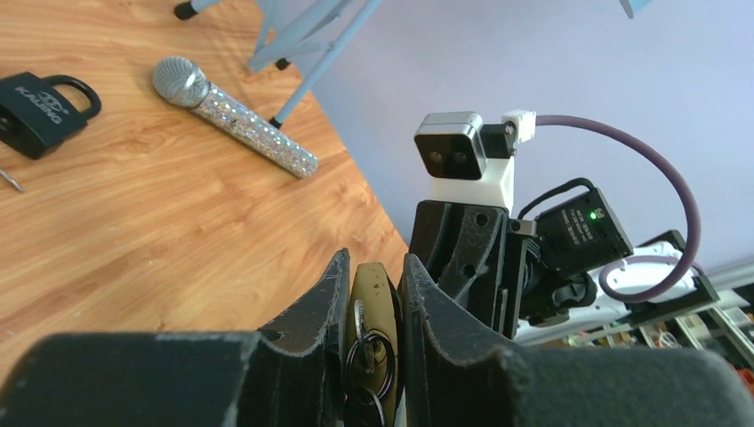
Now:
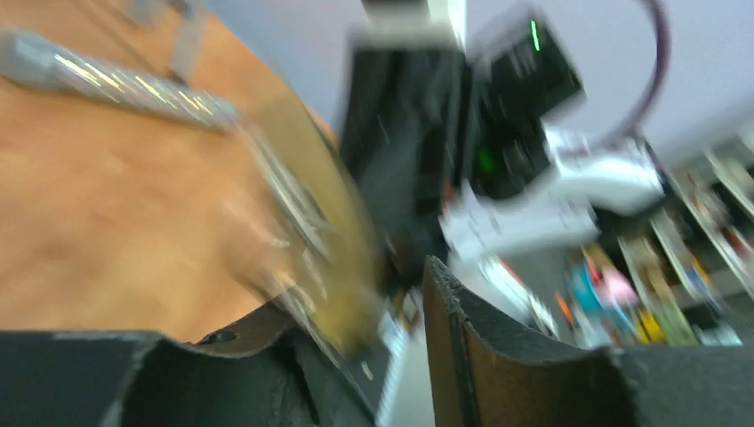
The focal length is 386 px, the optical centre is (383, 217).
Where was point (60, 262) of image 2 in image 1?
[163, 262]
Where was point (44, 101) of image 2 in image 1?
[175, 117]
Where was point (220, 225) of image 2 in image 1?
[285, 262]
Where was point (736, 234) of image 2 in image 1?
hidden
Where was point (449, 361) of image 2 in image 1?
on the gripper
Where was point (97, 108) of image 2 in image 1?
[211, 132]
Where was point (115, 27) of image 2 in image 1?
[233, 69]
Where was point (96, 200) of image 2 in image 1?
[198, 213]
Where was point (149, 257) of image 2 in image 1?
[229, 277]
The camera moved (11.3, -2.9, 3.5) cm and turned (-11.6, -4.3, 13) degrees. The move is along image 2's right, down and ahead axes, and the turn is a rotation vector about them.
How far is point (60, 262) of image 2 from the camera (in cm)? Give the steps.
Match in image 1: (163, 262)
Lens distortion: small
Without the rotation = (163, 262) rotated by (11.6, 4.3, -13) degrees = (209, 227)
Parallax in x = 209 - 60 = 149 px
Pixels from centre = 209 - 383 = -174 px
Depth = (focal length × move right - pixels from centre × move ahead) / parallax = (386 × 11.3 - (-174) × 3.5) / 149 = (4361.8 - (-609)) / 149 = 4970.8 / 149 = 33.4 cm
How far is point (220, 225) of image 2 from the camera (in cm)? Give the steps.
Match in image 1: (285, 262)
Lens distortion: small
Without the rotation = (285, 262) rotated by (11.6, 4.3, -13) degrees = (319, 201)
Parallax in x = 319 - 220 = 99 px
Pixels from centre = 319 - 383 = -64 px
Depth = (focal length × move right - pixels from centre × move ahead) / parallax = (386 × 11.3 - (-64) × 3.5) / 99 = (4361.8 - (-224)) / 99 = 4585.8 / 99 = 46.3 cm
